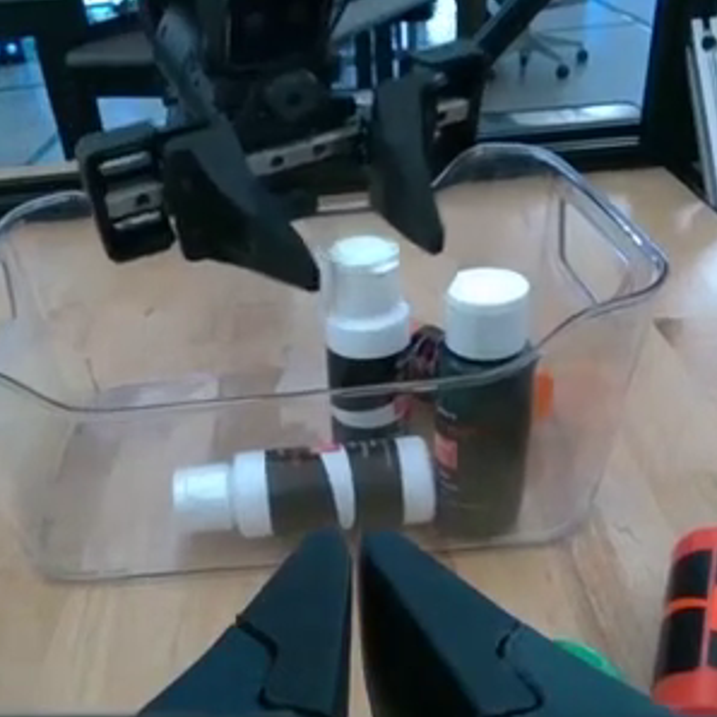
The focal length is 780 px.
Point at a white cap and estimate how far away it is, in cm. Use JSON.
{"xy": [487, 294], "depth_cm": 25.0}
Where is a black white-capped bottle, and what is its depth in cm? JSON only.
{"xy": [364, 289], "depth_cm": 26.5}
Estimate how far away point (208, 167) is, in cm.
29.8
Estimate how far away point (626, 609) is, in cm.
25.9
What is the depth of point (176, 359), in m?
0.438
